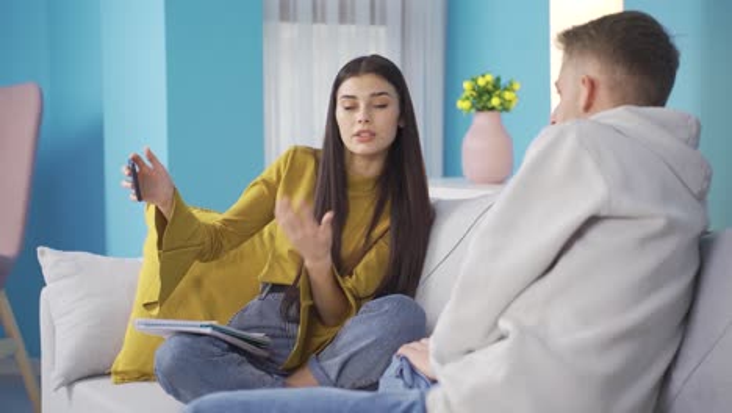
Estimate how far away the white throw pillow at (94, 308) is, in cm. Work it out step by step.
Edge pixels: (60, 250), (60, 387)
Real size: about 35.9 cm
Size in pixels = 387 - 250 = 137 px
Focal length: about 1100 px
Distance from the camera = focal length * real size / size in pixels = 1100 * 35.9 / 137 = 288.2 cm
